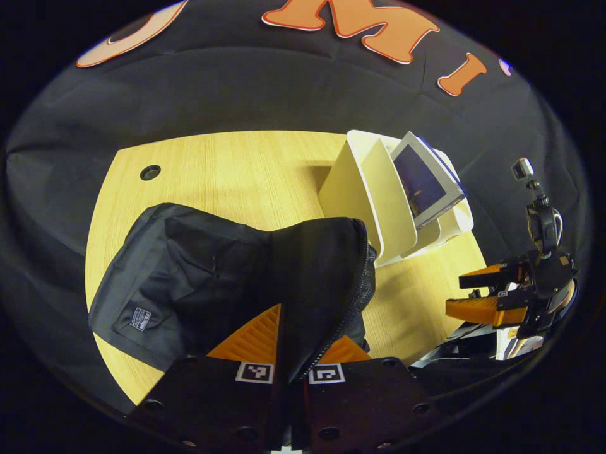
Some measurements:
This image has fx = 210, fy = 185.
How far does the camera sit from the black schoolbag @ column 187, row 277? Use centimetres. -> The camera is 25.4 cm from the black schoolbag @ column 187, row 277.
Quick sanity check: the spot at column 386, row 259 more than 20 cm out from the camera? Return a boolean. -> true
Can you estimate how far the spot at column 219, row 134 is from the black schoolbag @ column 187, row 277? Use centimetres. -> Estimated: 46.3 cm.
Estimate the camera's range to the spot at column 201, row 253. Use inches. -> 10.7 in from the camera.
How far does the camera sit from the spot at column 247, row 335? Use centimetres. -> It's roughly 9.3 cm from the lens.
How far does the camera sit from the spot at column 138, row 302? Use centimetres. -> Approximately 18.9 cm.
